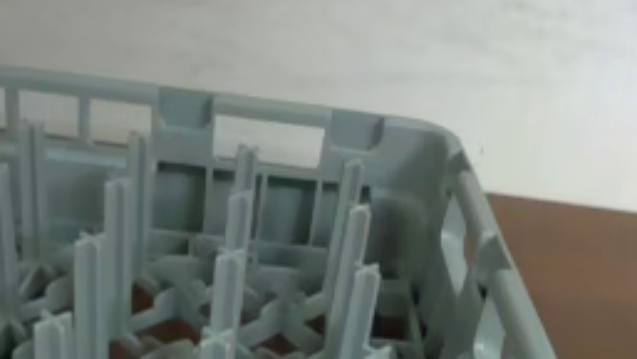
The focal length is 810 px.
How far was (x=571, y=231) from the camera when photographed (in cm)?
59.5

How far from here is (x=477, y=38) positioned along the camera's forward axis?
1.958ft

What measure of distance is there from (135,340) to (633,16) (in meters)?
0.423

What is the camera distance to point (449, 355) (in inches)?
13.98

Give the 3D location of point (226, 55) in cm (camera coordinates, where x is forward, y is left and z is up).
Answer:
(60.5, 6.7, 8.9)

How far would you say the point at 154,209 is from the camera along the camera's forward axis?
1.547 ft

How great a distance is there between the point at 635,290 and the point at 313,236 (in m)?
0.226

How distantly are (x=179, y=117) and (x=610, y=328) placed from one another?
0.283 meters

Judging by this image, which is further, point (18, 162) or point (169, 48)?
point (169, 48)

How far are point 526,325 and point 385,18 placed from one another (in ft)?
1.164

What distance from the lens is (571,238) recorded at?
0.582 metres

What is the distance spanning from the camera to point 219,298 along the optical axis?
0.380 metres

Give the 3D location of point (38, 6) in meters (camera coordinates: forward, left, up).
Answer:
(0.594, 0.201, 0.123)

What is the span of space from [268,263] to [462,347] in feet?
0.499

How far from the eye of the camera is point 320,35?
598mm

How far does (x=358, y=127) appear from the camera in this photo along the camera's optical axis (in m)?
0.456

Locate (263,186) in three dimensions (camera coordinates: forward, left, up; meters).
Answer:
(0.465, 0.031, -0.005)

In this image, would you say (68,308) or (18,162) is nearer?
(68,308)

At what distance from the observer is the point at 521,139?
0.624 m

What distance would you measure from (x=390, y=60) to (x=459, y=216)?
24.2cm

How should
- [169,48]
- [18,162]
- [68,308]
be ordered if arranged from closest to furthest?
[68,308]
[18,162]
[169,48]

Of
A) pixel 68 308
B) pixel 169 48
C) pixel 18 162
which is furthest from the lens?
pixel 169 48
